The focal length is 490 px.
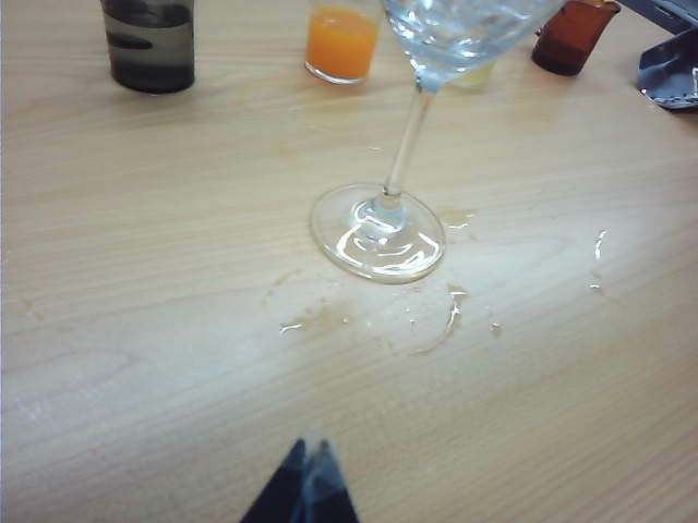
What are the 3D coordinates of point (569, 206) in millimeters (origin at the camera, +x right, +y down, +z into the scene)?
(137, -37, 322)

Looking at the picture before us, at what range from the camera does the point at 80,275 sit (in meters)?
0.210

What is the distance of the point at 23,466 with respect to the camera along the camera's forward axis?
0.515 feet

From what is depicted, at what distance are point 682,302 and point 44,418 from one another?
1.018 ft

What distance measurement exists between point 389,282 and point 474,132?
173mm

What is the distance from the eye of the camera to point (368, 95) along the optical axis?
1.201 feet

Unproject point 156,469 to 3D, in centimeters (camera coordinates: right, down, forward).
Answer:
(-6.7, 6.8, 16.5)

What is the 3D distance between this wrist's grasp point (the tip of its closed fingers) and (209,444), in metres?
0.094

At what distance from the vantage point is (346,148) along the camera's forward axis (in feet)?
1.029

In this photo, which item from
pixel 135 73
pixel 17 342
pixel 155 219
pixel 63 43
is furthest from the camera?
pixel 63 43

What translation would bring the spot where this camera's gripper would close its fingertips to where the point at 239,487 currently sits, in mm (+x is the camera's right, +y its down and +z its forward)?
(-31, 37, 72)

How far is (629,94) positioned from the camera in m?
0.470

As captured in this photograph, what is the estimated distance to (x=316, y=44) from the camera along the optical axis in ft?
1.165

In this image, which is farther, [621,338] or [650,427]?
[621,338]

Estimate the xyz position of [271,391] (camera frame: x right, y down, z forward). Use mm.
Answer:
(-34, 50, 192)

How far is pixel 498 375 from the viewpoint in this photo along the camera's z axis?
8.64 inches

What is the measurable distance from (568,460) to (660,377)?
0.076 metres

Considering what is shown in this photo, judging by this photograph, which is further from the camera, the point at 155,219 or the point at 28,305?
the point at 155,219

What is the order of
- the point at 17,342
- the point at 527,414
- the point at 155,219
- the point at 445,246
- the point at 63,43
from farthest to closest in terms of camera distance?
1. the point at 63,43
2. the point at 445,246
3. the point at 155,219
4. the point at 527,414
5. the point at 17,342

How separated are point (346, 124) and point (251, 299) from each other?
0.162m

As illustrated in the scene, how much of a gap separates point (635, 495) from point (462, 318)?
9.7 centimetres

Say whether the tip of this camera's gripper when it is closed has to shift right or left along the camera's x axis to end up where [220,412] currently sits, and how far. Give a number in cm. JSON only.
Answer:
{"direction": "left", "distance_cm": 4.1}

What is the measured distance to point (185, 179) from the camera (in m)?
0.263

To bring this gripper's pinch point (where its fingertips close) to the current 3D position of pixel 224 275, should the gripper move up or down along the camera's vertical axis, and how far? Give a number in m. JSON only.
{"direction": "up", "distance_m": 0.032}

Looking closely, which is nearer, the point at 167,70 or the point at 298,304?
the point at 298,304

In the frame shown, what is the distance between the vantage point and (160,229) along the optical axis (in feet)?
0.775

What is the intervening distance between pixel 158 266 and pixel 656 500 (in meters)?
0.227
